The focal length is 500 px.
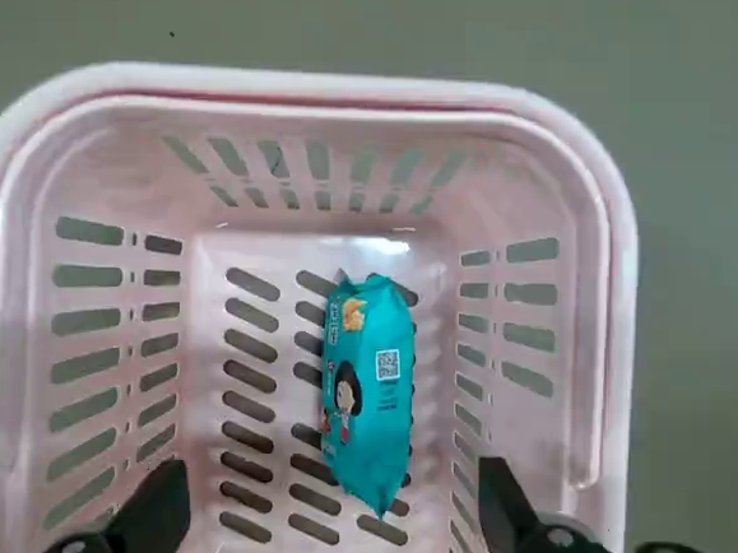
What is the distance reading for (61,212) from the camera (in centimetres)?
16.2

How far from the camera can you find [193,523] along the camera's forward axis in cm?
28.5

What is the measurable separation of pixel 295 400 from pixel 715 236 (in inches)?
11.03

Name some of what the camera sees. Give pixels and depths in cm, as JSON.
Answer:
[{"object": "basket", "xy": [301, 88], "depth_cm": 14.3}, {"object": "teal snack", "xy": [366, 389], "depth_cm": 24.4}]

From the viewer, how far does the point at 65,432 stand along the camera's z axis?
6.67 inches

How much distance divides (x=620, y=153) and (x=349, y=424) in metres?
0.231

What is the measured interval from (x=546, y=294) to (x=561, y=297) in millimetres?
10

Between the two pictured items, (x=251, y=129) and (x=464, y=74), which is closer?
(x=251, y=129)

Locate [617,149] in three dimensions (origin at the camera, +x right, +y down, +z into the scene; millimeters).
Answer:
(154, -78, 307)

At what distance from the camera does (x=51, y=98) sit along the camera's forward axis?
139 millimetres

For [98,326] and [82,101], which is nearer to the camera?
[82,101]

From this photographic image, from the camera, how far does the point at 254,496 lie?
289mm

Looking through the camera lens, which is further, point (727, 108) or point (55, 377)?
point (727, 108)

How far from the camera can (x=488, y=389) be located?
0.753 feet

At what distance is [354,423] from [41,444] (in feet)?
0.437

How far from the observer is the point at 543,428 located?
6.92 inches

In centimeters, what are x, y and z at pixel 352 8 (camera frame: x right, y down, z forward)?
(-1.0, -16.0, 29.7)

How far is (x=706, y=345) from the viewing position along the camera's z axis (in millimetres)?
308
